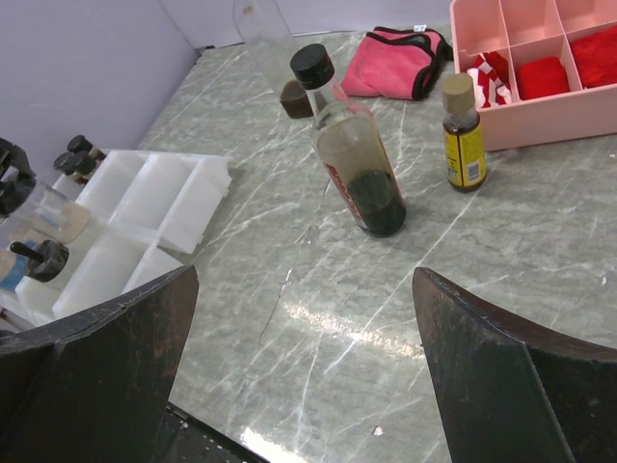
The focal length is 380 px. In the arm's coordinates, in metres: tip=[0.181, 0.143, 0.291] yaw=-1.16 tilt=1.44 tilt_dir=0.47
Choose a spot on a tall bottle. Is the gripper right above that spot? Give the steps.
Tall bottle: at (345, 137)
Spot straight below the gripper: (426, 389)
Offset right in the picture ≈ -0.018 m
Offset up in the picture ≈ 0.190 m
Picture right, in the arm's axes = (cos(yaw), sin(yaw)) = (cos(-1.16), sin(-1.16)) = (0.399, -0.917)
Picture up, in the arm's axes = (-sin(yaw), cos(yaw)) = (0.917, 0.399)
Move = offset right × picture right + offset up × picture up = -0.018 × (0.399, -0.917) + 0.190 × (0.917, 0.399) = (0.167, 0.092) m
Target = tip + move = (0.181, 0.143) + (0.167, 0.092) = (0.348, 0.235) m
Distance to move = √(0.167² + 0.092²) = 0.191 m
Lined up (within 0.02 m)? 0.191 ≥ 0.02, so no
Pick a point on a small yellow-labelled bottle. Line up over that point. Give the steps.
Small yellow-labelled bottle: at (466, 156)
Spot straight below the gripper: (426, 389)
Offset right in the picture ≈ 0.083 m
Offset up in the picture ≈ 0.223 m
Picture right, in the arm's axes = (cos(yaw), sin(yaw)) = (cos(-1.16), sin(-1.16)) = (0.399, -0.917)
Picture up, in the arm's axes = (-sin(yaw), cos(yaw)) = (0.917, 0.399)
Move = offset right × picture right + offset up × picture up = 0.083 × (0.399, -0.917) + 0.223 × (0.917, 0.399) = (0.238, 0.013) m
Target = tip + move = (0.181, 0.143) + (0.238, 0.013) = (0.419, 0.156) m
Distance to move = √(0.238² + 0.013²) = 0.238 m
Lined up before the move (within 0.02 m)? 0.238 ≥ 0.02, so no
